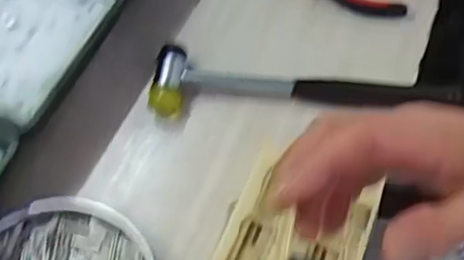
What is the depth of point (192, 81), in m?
0.446
